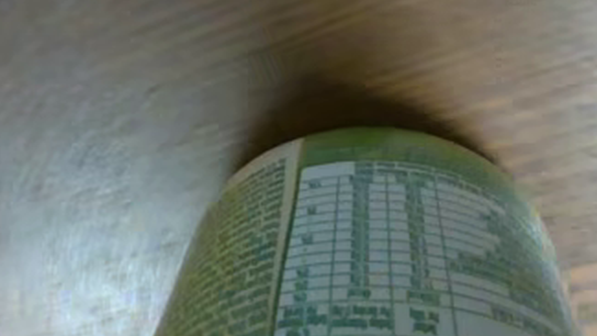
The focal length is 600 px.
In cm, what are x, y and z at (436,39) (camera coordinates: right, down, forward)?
(2.2, -2.0, 9.2)

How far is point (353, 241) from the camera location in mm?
71

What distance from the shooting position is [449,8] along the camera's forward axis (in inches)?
3.49

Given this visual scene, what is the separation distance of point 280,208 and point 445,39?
0.123ft

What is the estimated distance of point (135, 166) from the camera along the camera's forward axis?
114 mm

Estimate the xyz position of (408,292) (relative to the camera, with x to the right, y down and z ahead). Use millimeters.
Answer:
(12, 14, 65)

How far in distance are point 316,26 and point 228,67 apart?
0.054 feet

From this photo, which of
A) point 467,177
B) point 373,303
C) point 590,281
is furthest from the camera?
point 590,281

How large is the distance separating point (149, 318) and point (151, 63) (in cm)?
6.5

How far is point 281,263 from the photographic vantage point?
0.234ft

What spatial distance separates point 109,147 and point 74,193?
0.01m

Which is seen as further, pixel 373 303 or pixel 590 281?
pixel 590 281

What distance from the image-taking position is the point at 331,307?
64 millimetres

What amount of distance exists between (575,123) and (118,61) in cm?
7.7

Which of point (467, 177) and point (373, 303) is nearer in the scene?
point (373, 303)

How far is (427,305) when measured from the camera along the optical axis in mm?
64

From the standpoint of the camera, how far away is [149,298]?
135 millimetres

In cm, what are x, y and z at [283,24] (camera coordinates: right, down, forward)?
(-0.2, -2.2, 9.4)

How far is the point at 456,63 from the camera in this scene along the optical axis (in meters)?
0.09

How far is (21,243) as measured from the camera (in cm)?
13.0

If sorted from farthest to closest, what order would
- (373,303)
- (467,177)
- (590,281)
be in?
1. (590,281)
2. (467,177)
3. (373,303)

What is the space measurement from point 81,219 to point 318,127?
0.05m

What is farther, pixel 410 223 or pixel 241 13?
pixel 241 13
